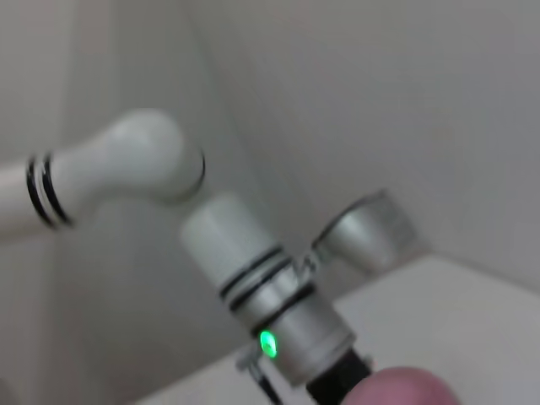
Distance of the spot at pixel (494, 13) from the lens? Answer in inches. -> Approx. 20.1 in
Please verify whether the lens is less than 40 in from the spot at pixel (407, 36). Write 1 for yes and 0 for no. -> 1
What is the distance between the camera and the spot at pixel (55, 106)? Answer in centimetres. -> Approx. 110.2 cm
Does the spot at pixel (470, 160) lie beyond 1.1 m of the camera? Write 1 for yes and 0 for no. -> 0
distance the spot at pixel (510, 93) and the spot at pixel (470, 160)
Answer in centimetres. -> Approx. 12.4 cm
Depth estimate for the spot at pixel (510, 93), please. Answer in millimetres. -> Approx. 533 mm
